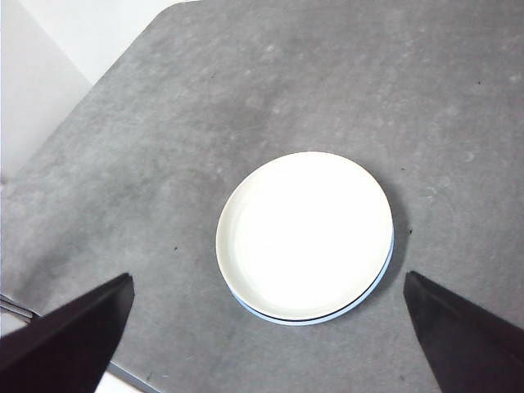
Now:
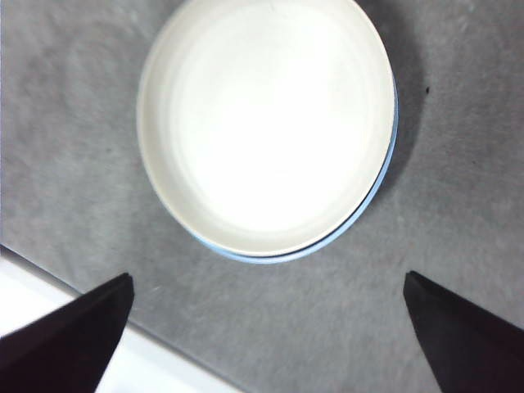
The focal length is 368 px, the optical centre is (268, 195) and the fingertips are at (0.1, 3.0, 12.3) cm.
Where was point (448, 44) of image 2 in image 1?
[422, 208]
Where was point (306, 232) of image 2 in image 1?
[325, 309]
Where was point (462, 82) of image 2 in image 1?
[431, 229]
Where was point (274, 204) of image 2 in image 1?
[301, 290]
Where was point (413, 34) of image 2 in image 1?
[401, 201]
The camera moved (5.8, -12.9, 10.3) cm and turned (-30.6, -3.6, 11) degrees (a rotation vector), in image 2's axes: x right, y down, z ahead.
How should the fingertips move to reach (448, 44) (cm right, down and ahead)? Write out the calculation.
Same point in image 1: (422, 208)
Lens distortion: small
Corrected for the turn = (422, 208) rotated by (30.6, 3.6, -11) degrees = (457, -49)
Disparity in y = -49 - 44 = -93 px
Pixels from centre = -49 - 195 = -244 px
Depth = (focal length * move down - pixels from centre * move ahead) / disparity = (368 * (-12.9) - (-244) * 10.3) / (-93) = (-4747.2 - (-2513.2)) / (-93) = -2234 / (-93) = 24.0 cm
Right of the camera = (x - centre x) * depth / focal length = (448 - 268) * 24.0 / 368 = 11.7 cm
Down from the camera = (y - centre y) * depth / focal length = (44 - 195) * 24.0 / 368 = -9.8 cm
Offset = (right, down, depth) - fingertips = (11.7, -9.8, 24.0) - (0.1, 3.0, 12.3) = (11.6, -12.8, 11.7) cm
If I closed now, would that point be between the fingertips? no
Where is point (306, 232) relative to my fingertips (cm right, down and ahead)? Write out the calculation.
Same point in image 1: (325, 309)
Lens distortion: small
Corrected for the turn = (325, 309) rotated by (30.6, 3.6, -11) degrees = (350, 93)
Disparity in y = 93 - 232 = -139 px
Pixels from centre = 93 - 195 = -102 px
Depth = (focal length * move down - pixels from centre * move ahead) / disparity = (368 * (-12.9) - (-102) * 10.3) / (-139) = (-4747.2 - (-1050.6)) / (-139) = -3696.6 / (-139) = 26.6 cm
Right of the camera = (x - centre x) * depth / focal length = (306 - 268) * 26.6 / 368 = 2.7 cm
Down from the camera = (y - centre y) * depth / focal length = (232 - 195) * 26.6 / 368 = 2.7 cm
Offset = (right, down, depth) - fingertips = (2.7, 2.7, 26.6) - (0.1, 3.0, 12.3) = (2.6, -0.3, 14.3) cm
If I closed now, would that point be between the fingertips? no
